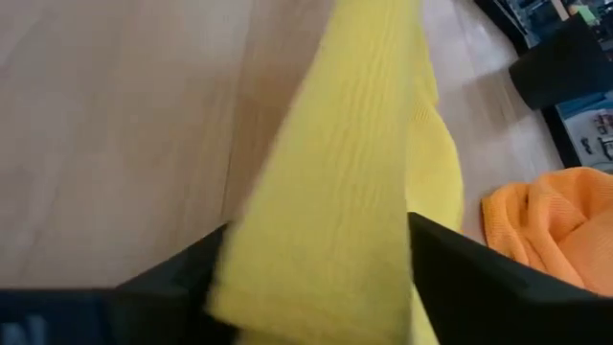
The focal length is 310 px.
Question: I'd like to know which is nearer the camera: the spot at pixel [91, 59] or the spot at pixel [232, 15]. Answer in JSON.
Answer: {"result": "spot at pixel [91, 59]"}

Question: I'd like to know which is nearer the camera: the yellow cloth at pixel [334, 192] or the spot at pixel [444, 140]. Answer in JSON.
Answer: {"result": "yellow cloth at pixel [334, 192]"}

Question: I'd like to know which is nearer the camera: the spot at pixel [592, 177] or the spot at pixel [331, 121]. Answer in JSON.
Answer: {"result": "spot at pixel [331, 121]"}

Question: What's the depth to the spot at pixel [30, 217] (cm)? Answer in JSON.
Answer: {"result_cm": 7.5}

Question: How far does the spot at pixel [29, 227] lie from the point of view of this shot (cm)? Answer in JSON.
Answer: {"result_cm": 7.4}

